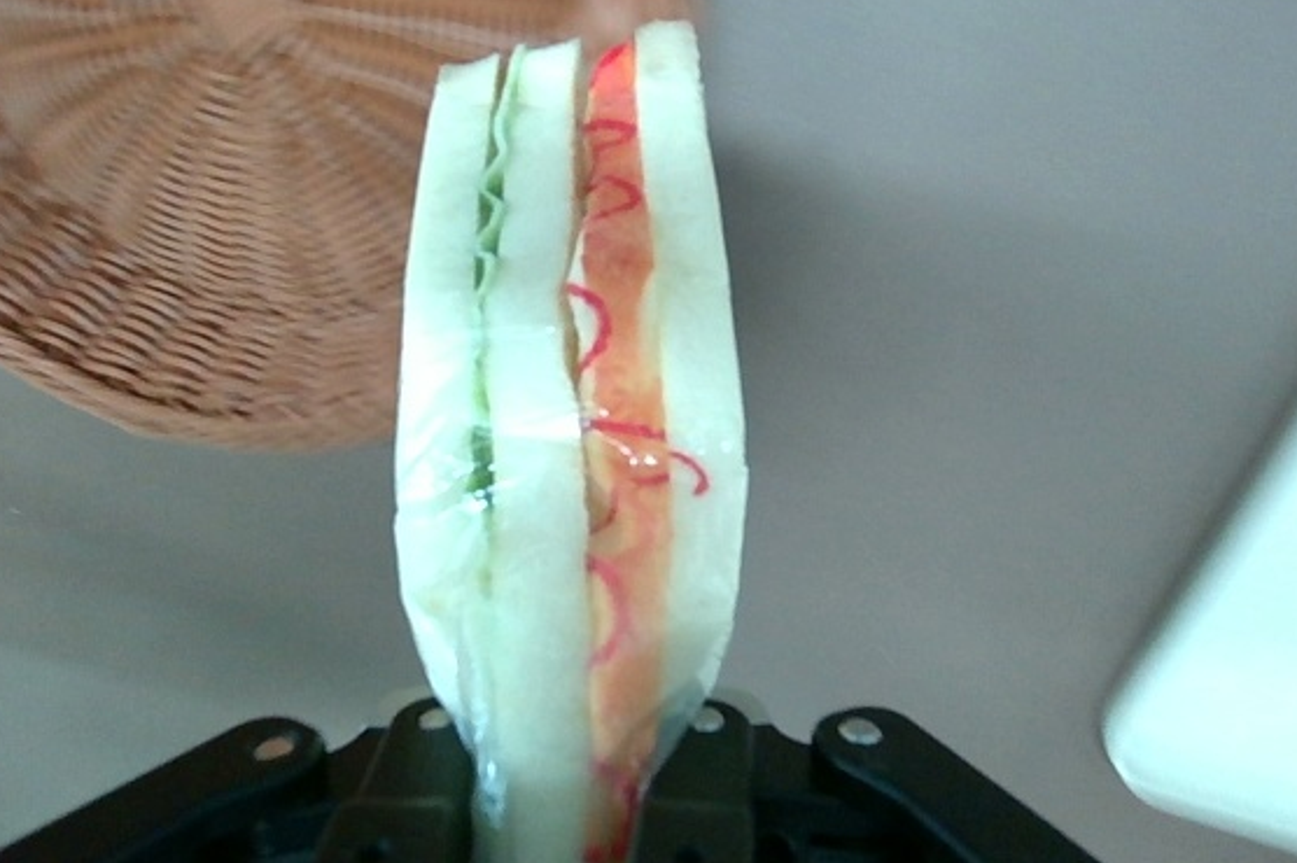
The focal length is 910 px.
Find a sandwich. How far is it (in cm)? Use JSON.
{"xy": [572, 483], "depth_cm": 12.2}
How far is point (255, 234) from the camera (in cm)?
33.3
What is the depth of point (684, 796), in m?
0.095
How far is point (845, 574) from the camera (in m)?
0.373
